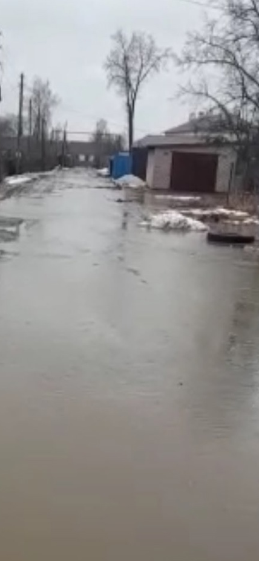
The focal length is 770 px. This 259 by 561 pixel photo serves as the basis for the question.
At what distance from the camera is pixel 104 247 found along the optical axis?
1778cm

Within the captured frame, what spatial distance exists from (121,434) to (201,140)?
48071mm

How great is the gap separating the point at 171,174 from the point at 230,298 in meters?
38.9

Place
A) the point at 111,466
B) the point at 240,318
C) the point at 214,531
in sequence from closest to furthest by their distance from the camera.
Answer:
the point at 214,531 < the point at 111,466 < the point at 240,318

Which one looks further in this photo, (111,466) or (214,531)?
(111,466)

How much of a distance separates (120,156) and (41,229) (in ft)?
170

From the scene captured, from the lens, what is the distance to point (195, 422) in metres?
5.76

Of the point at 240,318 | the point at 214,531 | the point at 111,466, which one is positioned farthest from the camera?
the point at 240,318

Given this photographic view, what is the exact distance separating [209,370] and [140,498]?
308cm

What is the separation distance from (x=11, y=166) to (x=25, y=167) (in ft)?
44.3

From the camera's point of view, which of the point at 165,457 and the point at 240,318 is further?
the point at 240,318

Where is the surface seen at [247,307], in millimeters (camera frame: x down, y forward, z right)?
(395, 11060, 1680)

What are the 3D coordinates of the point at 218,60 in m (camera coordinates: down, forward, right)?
(-11.92, 44.25, 4.87)

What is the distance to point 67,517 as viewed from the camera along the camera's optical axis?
4.04 meters

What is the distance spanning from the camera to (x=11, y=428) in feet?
17.5

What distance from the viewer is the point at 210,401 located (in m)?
6.33

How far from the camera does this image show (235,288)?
12.8m

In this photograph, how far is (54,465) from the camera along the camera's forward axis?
4739 millimetres

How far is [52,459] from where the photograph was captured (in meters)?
4.83

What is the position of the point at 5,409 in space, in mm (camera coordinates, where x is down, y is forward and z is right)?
(978, 5732, -940)

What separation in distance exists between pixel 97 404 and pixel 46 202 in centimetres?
2740

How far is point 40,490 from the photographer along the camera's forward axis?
171 inches
